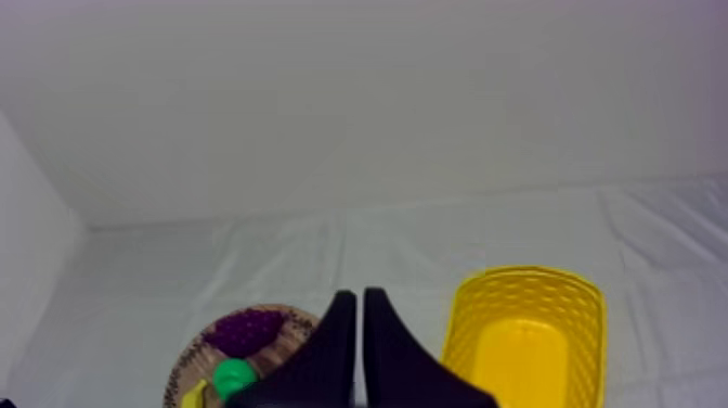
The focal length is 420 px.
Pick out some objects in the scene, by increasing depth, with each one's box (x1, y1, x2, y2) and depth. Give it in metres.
1. green ball: [213, 358, 258, 401], 0.502 m
2. yellow plastic basket: [442, 266, 607, 408], 0.508 m
3. purple grape bunch: [204, 309, 285, 359], 0.563 m
4. brown woven plate: [162, 305, 318, 408], 0.586 m

